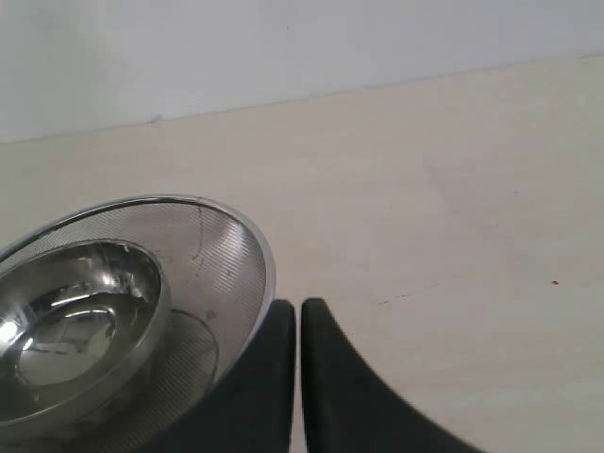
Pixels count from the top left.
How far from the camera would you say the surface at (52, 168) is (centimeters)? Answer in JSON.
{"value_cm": 61.9}
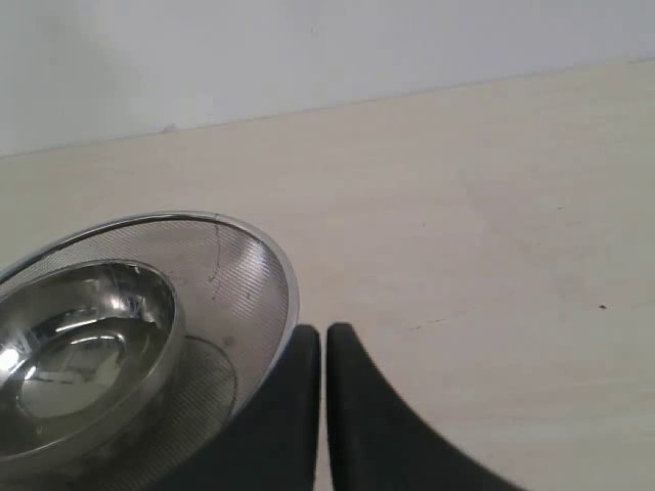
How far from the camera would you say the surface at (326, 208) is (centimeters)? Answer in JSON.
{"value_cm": 47.9}
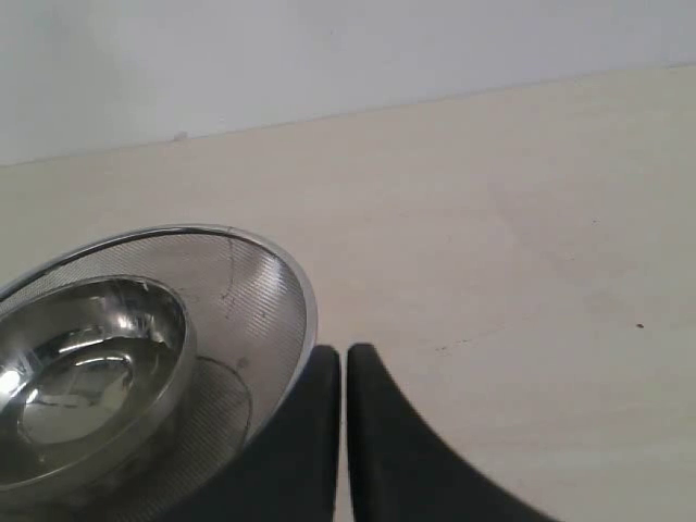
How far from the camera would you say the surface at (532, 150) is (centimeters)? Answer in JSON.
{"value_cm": 53.0}
